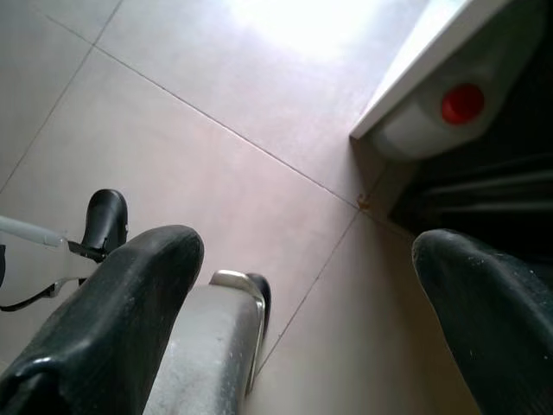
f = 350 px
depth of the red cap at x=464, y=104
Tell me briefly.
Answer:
17 in or so.
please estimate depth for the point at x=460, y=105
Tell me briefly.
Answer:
About 17 in from the camera.
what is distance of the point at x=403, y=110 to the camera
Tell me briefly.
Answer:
The camera is 20 in from the point at x=403, y=110.
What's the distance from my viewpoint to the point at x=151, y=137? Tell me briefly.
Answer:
25 in.
